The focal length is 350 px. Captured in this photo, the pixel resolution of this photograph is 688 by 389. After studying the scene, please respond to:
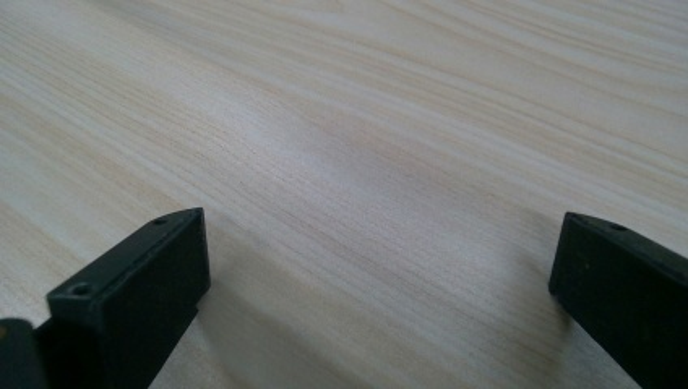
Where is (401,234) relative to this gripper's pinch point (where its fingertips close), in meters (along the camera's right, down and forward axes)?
(0.008, 0.005, -0.009)

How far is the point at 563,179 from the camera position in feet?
0.37

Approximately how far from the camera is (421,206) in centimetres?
10.7

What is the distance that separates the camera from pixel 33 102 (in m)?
0.12

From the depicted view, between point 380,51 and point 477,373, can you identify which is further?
point 380,51

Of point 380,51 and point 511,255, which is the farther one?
point 380,51

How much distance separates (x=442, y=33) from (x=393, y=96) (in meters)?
0.04

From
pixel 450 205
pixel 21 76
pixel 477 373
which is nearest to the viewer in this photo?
pixel 477 373

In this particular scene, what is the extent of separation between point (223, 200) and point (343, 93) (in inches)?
2.23

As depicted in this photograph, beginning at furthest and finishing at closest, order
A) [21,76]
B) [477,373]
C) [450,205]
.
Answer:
[21,76], [450,205], [477,373]

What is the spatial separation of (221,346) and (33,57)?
0.445 feet

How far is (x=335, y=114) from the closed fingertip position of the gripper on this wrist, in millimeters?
38

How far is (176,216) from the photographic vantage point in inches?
2.99

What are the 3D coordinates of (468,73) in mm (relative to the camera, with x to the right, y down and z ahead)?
(47, -45, 132)

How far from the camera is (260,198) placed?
0.355 feet

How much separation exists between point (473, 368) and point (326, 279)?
0.04 metres

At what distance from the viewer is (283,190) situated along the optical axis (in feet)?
0.36

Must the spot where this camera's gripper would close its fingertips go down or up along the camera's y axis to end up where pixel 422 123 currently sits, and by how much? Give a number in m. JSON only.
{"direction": "up", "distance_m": 0.031}

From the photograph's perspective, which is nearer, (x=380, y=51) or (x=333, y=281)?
(x=333, y=281)

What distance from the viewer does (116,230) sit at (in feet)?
0.34

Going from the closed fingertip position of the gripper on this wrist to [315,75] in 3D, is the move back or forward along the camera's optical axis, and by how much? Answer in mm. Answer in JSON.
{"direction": "forward", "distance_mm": 19}

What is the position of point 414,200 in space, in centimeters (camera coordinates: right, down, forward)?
(2.2, 0.2, 10.8)

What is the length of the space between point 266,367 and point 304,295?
0.064 feet

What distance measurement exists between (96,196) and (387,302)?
9.3 cm

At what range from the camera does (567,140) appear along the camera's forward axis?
0.391ft

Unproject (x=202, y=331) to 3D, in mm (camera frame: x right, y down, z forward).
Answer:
(-37, 36, 91)

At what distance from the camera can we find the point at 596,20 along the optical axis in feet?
0.48
